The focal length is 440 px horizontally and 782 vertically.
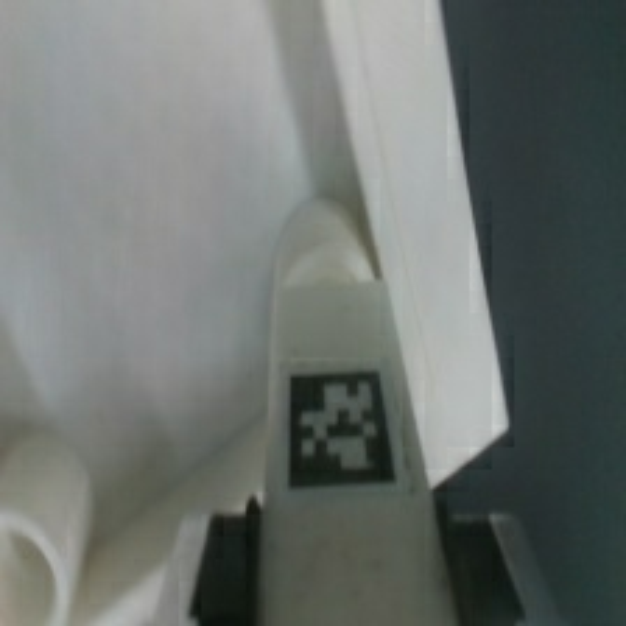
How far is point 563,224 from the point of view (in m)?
0.159

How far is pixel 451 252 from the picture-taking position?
0.129 m

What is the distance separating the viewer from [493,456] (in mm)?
182

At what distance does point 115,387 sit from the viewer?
0.159m

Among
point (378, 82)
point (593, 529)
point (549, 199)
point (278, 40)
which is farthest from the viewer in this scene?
point (593, 529)

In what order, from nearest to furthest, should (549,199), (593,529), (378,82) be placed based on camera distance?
1. (378,82)
2. (549,199)
3. (593,529)

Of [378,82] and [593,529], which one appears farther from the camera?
[593,529]

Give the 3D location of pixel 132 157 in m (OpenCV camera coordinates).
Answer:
(-0.059, -0.027, 0.142)

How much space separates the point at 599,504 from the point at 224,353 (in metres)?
0.162

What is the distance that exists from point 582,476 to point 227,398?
0.147 metres

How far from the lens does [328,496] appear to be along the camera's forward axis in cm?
7.1

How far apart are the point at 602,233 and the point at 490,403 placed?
6.1 centimetres

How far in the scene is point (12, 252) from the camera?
146 millimetres

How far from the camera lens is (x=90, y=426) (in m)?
0.161

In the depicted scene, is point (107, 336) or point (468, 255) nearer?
point (468, 255)

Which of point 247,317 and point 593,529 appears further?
point 593,529

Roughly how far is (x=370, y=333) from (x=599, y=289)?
121 millimetres

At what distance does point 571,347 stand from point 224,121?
13.8 cm

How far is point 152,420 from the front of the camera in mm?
162

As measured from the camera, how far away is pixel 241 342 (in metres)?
0.157

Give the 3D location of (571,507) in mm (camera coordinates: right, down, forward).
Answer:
(108, 48, 189)

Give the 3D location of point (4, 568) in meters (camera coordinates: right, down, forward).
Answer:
(-0.108, 0.050, 0.151)

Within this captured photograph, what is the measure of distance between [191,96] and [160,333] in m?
0.048
